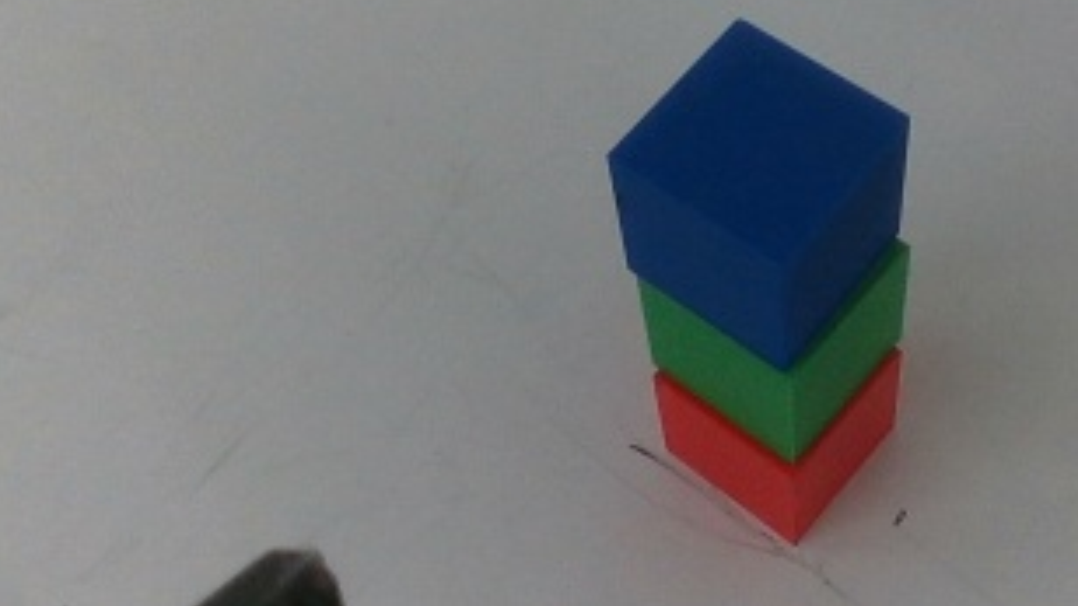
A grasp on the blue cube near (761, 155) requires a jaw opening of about six centimetres.
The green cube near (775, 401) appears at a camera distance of thirty-nine centimetres.
